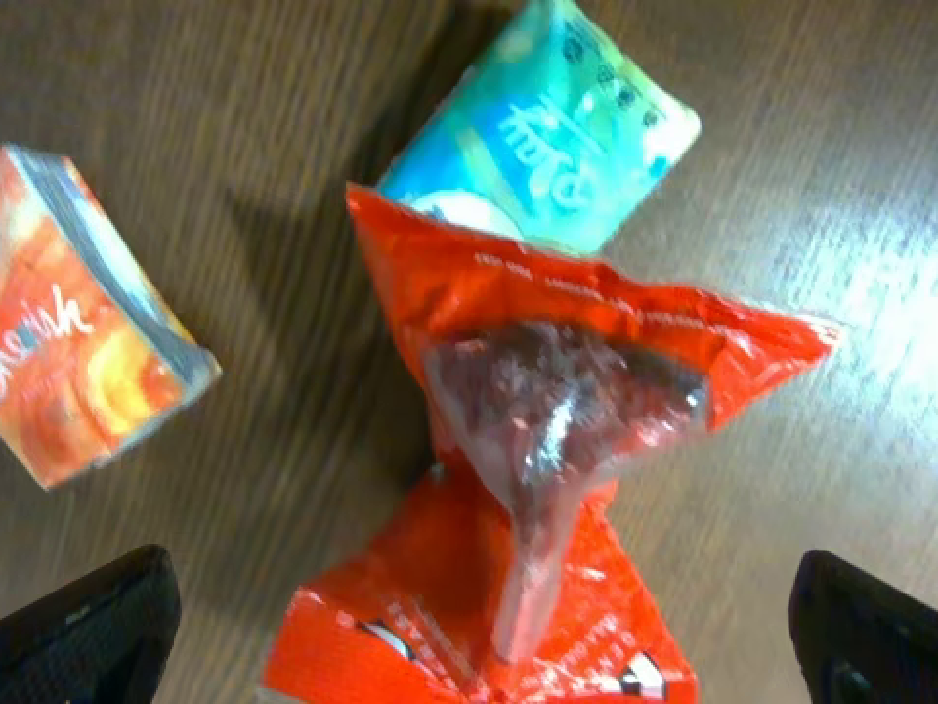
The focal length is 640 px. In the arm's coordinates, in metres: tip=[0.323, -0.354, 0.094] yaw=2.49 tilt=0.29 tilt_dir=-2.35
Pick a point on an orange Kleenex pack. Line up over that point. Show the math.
Orange Kleenex pack: pixel (2, 266)
Where the gripper would land: (474, 494)
Error right in the picture ~ -0.114 m
Error up in the picture ~ 0.046 m
Picture right, in the arm's axes = (cos(yaw), sin(yaw)) = (cos(2.49), sin(2.49)) = (-0.795, 0.606)
Picture up, in the arm's axes = (-sin(yaw), cos(yaw)) = (-0.606, -0.795)
Move = error right * picture right + error up * picture up = -0.114 * (-0.795, 0.606) + 0.046 * (-0.606, -0.795) = (0.063, -0.106) m
Goal = tip + move = (0.323, -0.354) + (0.063, -0.106) = (0.386, -0.460) m
Length of the move = sqrt(0.063**2 + (-0.106)**2) = 0.123 m
Lined up already (within 0.02 m)? 0.123 >= 0.02, so no
